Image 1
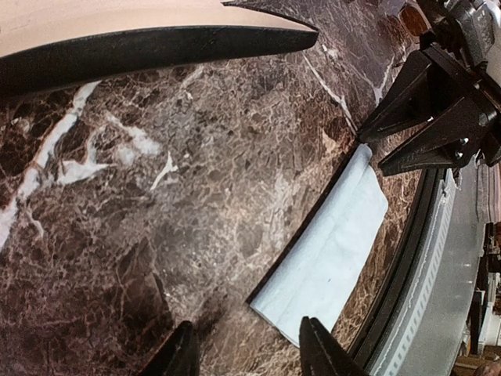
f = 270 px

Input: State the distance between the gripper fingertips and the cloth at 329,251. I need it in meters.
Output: around 0.079m
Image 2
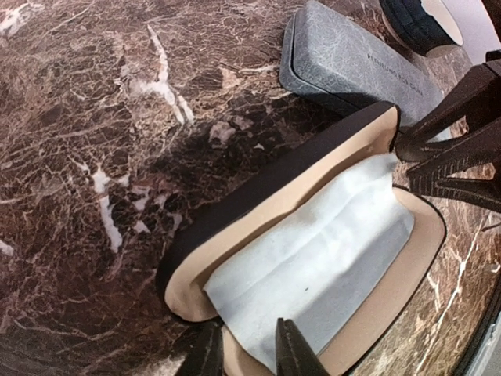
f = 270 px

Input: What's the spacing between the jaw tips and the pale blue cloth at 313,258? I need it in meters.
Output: around 0.054m
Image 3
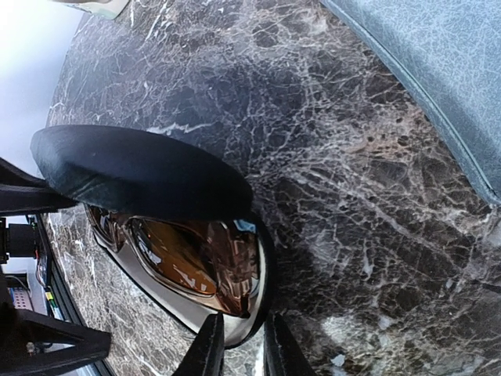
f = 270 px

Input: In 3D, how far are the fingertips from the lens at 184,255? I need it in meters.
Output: around 0.038m
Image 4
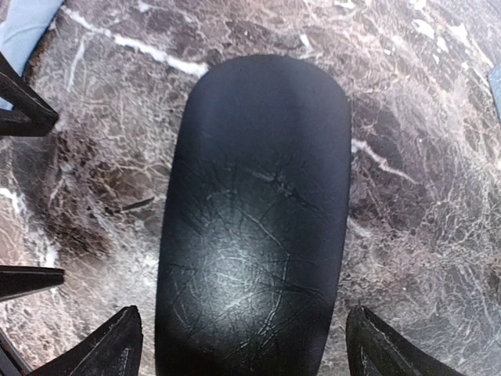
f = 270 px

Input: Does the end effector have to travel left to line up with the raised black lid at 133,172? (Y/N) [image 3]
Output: Y
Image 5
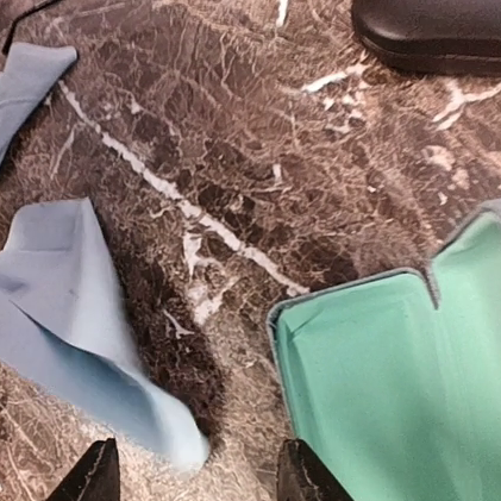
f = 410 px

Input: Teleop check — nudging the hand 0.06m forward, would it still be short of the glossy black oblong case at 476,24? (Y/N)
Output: Y
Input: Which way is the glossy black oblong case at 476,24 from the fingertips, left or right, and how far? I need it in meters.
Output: 0.138m to the right
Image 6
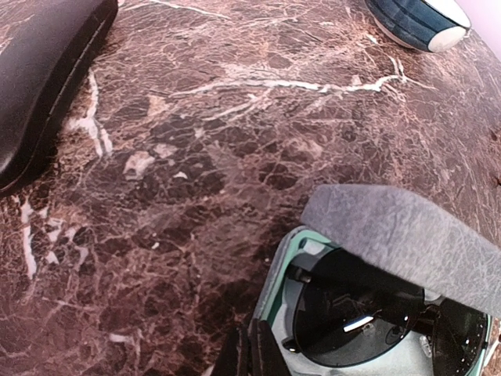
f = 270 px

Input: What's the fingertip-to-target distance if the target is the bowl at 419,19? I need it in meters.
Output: around 0.245m
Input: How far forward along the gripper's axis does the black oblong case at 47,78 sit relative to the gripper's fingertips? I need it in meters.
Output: around 0.045m
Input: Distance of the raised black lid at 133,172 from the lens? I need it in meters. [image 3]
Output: around 0.066m
